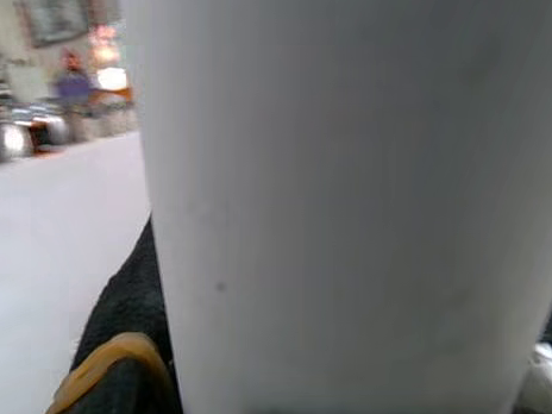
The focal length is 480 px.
> distance the surface at [450, 17] and the surface at [237, 391]
About 55 mm.
> The surface at [237, 391] is how far from the camera?
69 mm from the camera.
> Estimate how far from the lens the surface at [412, 388] is.
It's roughly 65 mm from the lens.
> How far into the scene is the surface at [277, 333], counting from the camera?
Roughly 62 mm from the viewpoint.
